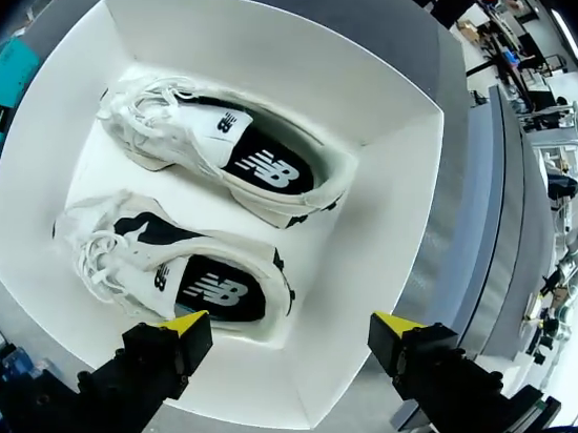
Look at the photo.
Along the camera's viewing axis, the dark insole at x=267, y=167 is 0.214 metres out.
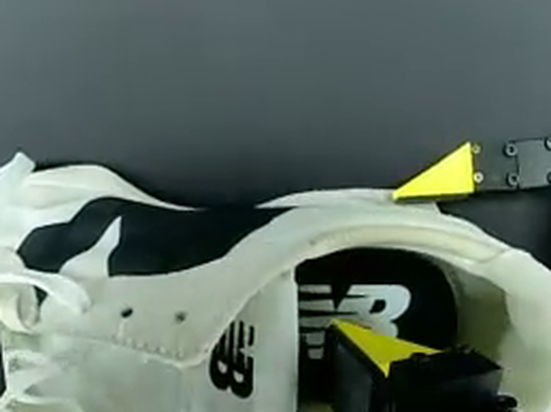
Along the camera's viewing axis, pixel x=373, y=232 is 0.130 metres out.
